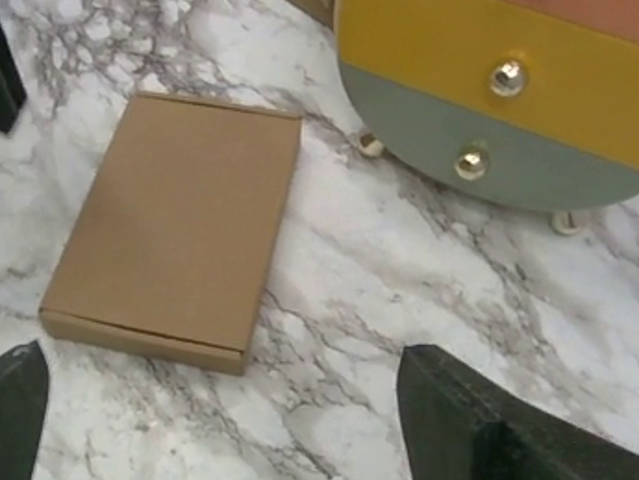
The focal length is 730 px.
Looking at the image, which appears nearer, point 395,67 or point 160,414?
point 160,414

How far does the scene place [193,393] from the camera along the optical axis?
0.451 meters

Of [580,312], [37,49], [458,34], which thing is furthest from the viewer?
[37,49]

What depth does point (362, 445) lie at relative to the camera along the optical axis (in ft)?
1.452

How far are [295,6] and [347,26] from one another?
8.57 inches

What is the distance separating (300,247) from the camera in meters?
0.520

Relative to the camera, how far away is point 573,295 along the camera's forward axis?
0.517 m

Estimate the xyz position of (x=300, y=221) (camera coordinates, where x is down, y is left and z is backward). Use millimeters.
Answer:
(-13, 14, -533)

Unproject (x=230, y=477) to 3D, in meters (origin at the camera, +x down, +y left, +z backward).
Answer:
(0.140, 0.053, -0.424)

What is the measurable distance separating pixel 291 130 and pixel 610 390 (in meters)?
0.278

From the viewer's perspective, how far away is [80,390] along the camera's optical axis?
445 mm

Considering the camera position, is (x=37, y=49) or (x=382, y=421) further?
(x=37, y=49)

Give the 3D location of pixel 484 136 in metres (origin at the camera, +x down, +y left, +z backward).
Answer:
(-0.067, -0.105, -0.485)

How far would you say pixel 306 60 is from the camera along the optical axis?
2.063 ft

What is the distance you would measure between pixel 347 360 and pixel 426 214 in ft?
0.443

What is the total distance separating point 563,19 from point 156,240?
0.901 feet

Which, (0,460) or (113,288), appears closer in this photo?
(0,460)

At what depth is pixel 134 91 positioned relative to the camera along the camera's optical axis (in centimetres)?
59.4

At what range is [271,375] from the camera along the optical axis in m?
0.463

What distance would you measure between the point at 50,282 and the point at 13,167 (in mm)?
135

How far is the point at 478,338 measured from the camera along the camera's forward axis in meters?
0.491

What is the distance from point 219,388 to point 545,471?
0.387 m

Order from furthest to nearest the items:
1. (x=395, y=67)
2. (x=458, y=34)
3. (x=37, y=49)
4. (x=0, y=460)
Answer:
1. (x=37, y=49)
2. (x=395, y=67)
3. (x=458, y=34)
4. (x=0, y=460)
